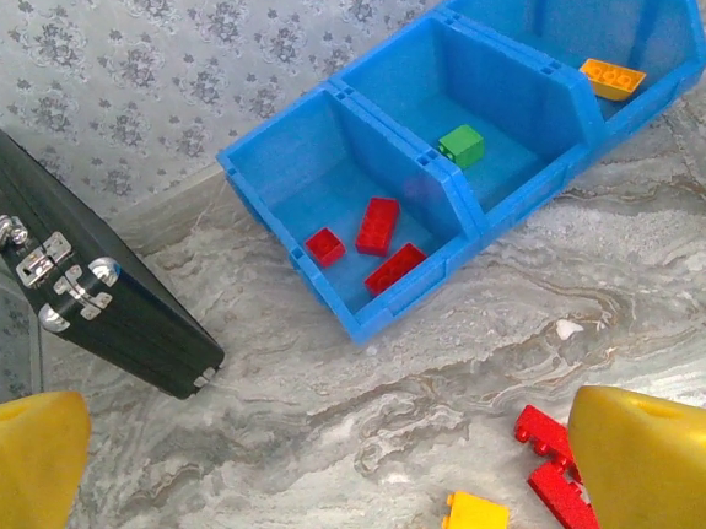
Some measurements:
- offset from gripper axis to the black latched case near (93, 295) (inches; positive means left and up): (+6.4, -4.4)
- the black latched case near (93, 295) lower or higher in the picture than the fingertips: higher
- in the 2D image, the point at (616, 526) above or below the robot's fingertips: below
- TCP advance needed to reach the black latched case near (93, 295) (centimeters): 21.5
